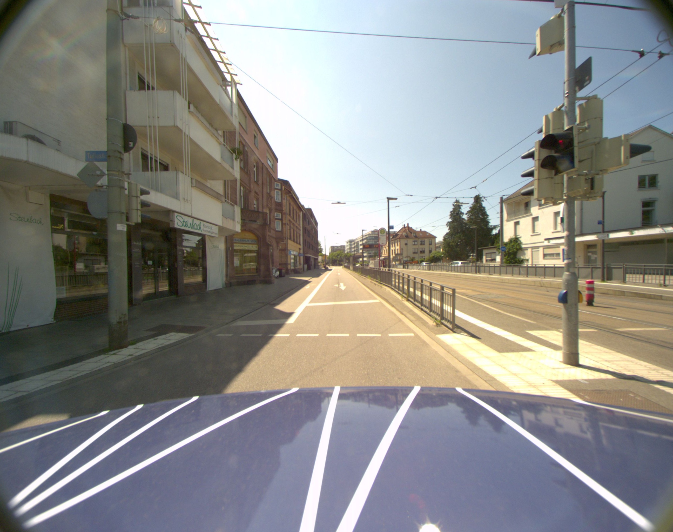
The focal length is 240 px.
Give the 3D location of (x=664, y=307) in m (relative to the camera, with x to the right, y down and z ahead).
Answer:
(10.46, 1.26, 7.58)

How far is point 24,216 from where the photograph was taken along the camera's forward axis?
213 inches

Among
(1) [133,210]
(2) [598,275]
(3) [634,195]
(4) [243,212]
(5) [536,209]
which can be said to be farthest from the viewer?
(3) [634,195]

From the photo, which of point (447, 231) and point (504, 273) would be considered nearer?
point (504, 273)

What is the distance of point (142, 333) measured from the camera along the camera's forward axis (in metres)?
5.91

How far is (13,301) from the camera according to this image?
5.19 meters

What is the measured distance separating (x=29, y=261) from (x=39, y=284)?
556mm

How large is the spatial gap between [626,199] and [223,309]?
36530 millimetres

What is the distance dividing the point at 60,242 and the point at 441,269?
32773 millimetres

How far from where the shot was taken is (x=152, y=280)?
33.8 ft

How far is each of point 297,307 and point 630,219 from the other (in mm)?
33800

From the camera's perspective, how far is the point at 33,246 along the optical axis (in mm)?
5547

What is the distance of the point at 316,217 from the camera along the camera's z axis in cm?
7963

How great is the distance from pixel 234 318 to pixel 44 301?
14.2 ft

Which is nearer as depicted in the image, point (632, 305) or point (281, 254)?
point (632, 305)

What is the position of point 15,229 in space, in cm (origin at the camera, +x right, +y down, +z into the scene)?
(-714, -87, 523)

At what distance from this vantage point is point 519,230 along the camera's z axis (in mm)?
32359

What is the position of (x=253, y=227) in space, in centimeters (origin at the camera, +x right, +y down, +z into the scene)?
(-622, -307, 1747)

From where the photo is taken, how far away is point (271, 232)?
2562cm

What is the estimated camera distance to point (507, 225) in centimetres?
3430

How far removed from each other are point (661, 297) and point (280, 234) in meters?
27.2

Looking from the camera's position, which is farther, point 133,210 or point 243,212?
point 243,212

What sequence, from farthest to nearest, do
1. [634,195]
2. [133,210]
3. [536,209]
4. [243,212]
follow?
[634,195] > [243,212] > [133,210] > [536,209]
